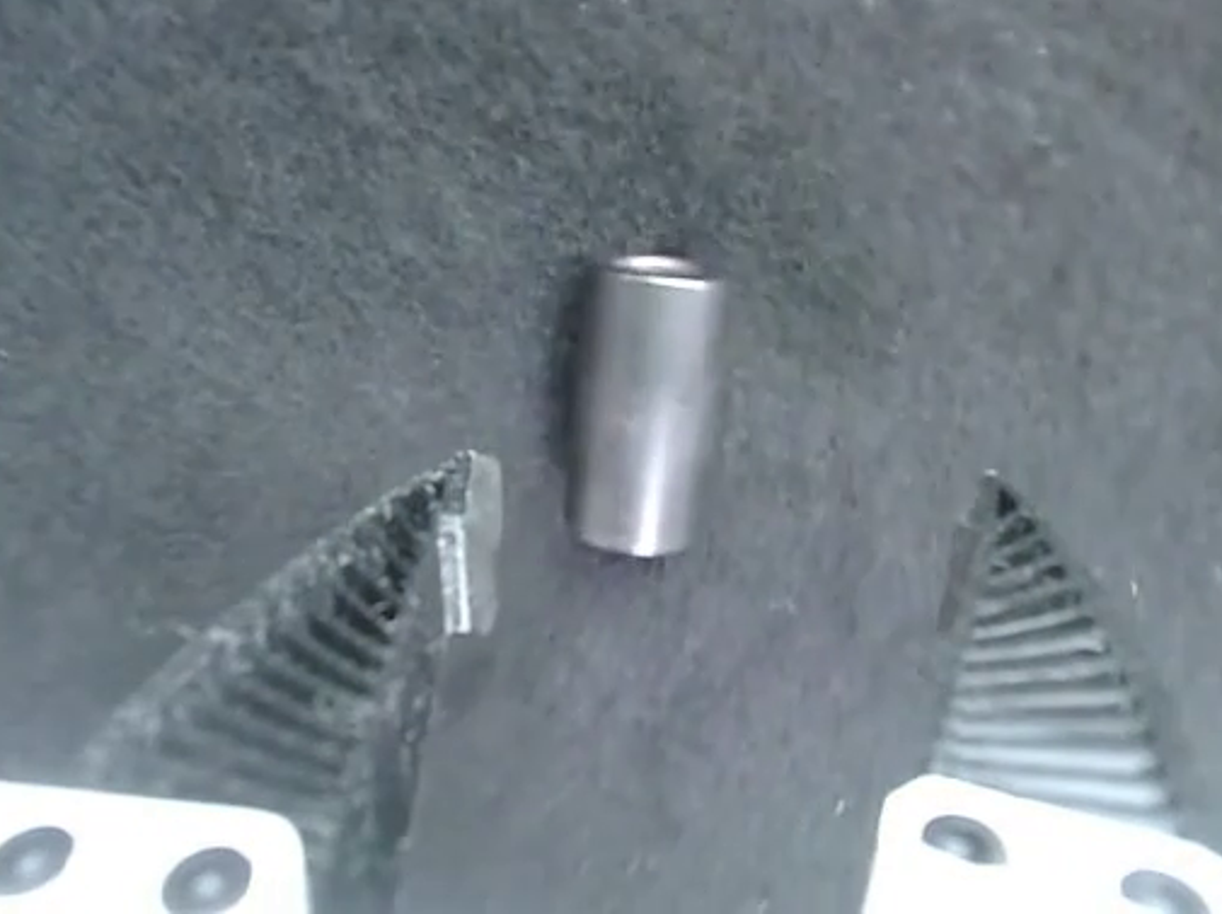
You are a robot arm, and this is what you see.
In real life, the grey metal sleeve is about 4 centimetres long.
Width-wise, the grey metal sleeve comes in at 2 centimetres.
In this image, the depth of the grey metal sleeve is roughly 15 centimetres.
